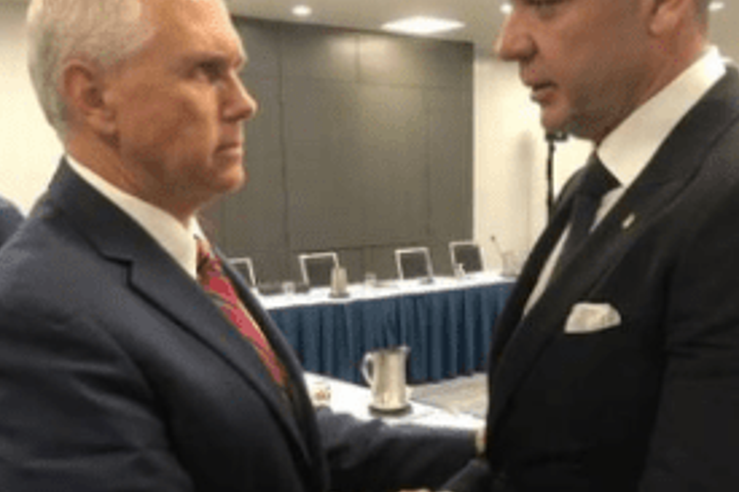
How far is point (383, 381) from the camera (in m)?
3.639
